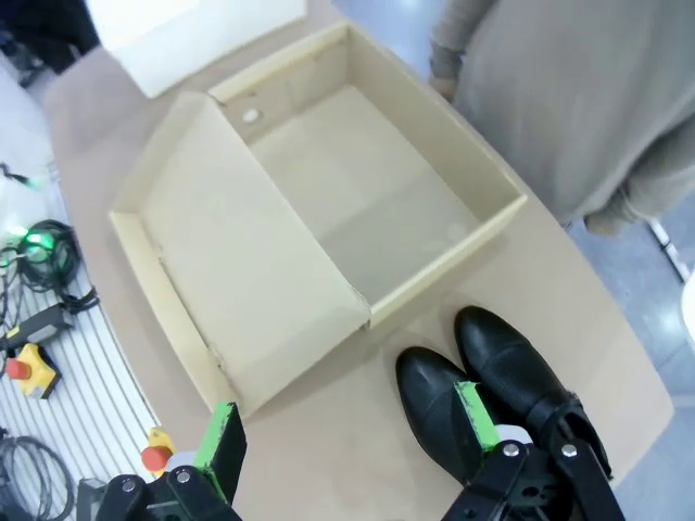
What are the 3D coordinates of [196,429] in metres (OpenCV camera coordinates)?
(-0.172, 0.189, 0.436)

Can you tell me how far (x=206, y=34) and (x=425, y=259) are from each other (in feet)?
1.50

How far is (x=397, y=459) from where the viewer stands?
419 mm

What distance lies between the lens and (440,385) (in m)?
0.37

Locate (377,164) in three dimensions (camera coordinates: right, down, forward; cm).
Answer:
(5.3, -14.4, 50.9)

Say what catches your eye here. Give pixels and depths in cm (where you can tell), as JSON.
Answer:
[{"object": "box", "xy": [357, 207], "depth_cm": 50.1}, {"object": "shoes", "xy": [479, 376]}]

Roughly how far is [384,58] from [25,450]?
87.3 centimetres

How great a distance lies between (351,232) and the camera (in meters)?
0.49

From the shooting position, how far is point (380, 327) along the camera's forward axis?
0.46 meters

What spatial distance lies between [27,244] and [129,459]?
1.428 feet

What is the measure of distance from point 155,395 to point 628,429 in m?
0.59

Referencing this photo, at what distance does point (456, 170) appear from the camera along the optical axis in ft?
1.47

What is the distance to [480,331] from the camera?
0.38 meters

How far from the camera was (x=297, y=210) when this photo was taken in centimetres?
50.9

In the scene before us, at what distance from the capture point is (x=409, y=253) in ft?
1.56
